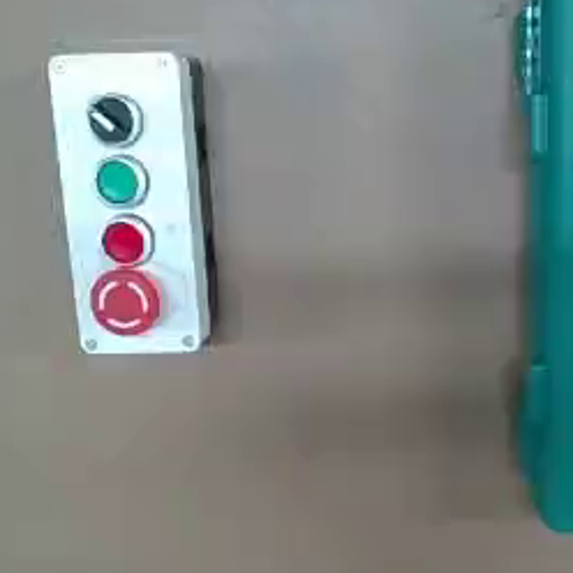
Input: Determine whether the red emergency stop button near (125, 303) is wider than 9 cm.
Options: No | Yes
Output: No
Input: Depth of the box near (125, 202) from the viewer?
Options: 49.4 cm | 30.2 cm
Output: 49.4 cm
